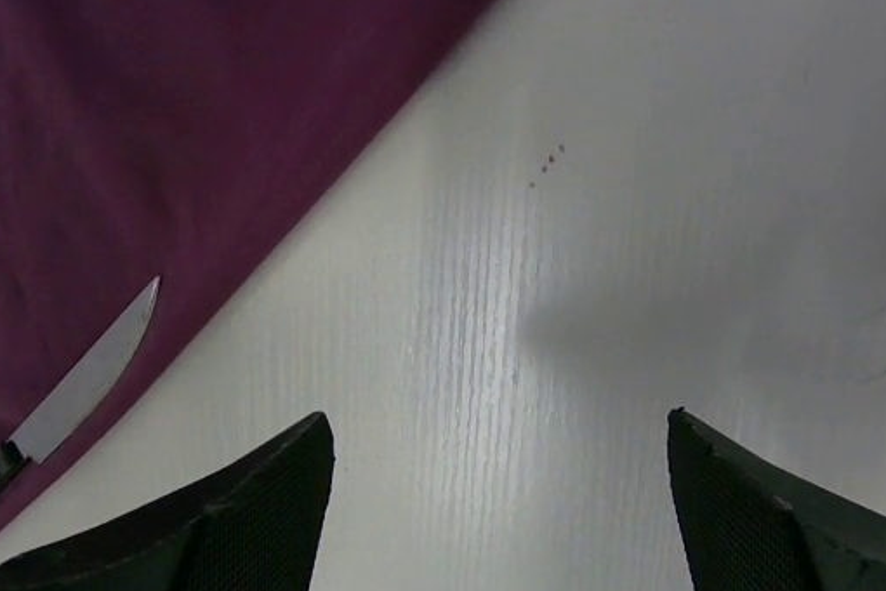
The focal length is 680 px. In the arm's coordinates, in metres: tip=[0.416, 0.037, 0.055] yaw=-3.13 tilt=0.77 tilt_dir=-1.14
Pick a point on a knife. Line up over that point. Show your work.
Knife: pixel (98, 371)
Going straight down, the gripper lands at: (554, 379)
Error right in the image ≈ -0.184 m
Error up in the image ≈ -0.013 m
Image right, in the arm's axes = (cos(yaw), sin(yaw)) = (cos(-3.13), sin(-3.13)) = (-1.000, -0.012)
Image up, in the arm's axes = (-sin(yaw), cos(yaw)) = (0.012, -1.000)
Move = error right × image right + error up × image up = -0.184 × (-1.000, -0.012) + (-0.013) × (0.012, -1.000) = (0.184, 0.015) m
Goal = tip + move = (0.416, 0.037) + (0.184, 0.015) = (0.600, 0.052) m
Length of the move = √(0.184² + 0.015²) = 0.185 m
Lined up already (within 0.02 m)? 0.185 ≥ 0.02, so no
